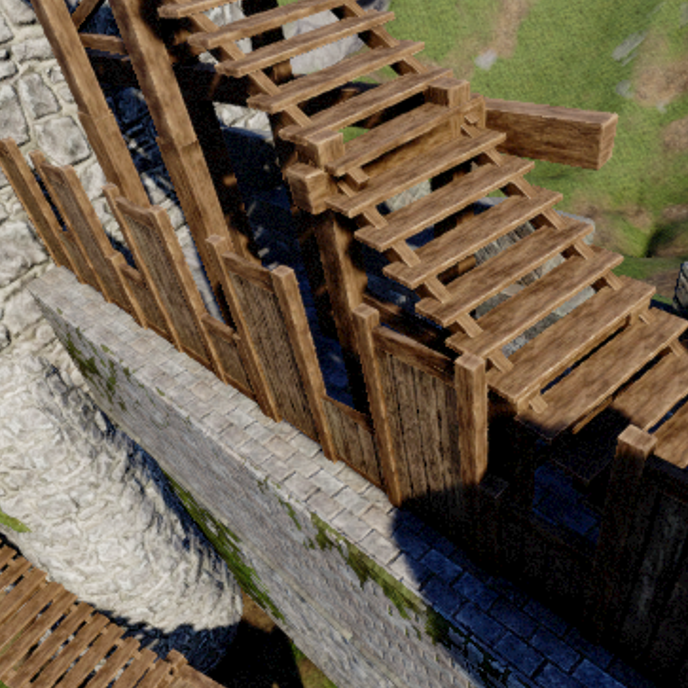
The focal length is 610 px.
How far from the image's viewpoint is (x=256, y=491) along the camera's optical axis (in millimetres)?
6691

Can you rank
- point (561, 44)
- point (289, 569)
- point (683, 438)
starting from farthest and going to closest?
point (561, 44) → point (289, 569) → point (683, 438)

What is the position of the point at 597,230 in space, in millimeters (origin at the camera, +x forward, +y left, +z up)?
(41731, -17813, 7742)

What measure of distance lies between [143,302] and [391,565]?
5076mm

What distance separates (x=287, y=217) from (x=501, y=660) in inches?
335

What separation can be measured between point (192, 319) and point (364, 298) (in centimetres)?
248

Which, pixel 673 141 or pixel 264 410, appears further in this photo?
pixel 673 141

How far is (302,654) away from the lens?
1430cm

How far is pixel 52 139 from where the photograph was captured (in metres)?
10.4

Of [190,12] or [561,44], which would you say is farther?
[561,44]

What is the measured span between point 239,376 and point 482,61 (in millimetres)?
54053

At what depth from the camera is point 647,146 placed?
152 ft

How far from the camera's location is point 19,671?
37.0ft

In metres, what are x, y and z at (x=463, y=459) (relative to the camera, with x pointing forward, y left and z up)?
(4.21, -0.87, -0.84)

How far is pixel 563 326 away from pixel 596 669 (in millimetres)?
2605

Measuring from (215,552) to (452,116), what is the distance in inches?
509

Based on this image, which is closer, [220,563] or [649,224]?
[220,563]

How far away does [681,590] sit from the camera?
3.27 metres

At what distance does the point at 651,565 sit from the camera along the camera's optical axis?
11.0 feet

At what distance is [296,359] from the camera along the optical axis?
546 cm

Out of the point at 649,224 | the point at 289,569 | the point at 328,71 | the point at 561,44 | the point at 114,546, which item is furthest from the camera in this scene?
the point at 561,44

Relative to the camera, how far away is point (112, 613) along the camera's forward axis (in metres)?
12.5

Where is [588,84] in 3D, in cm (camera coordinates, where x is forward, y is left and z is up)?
(5064, -2034, 2109)
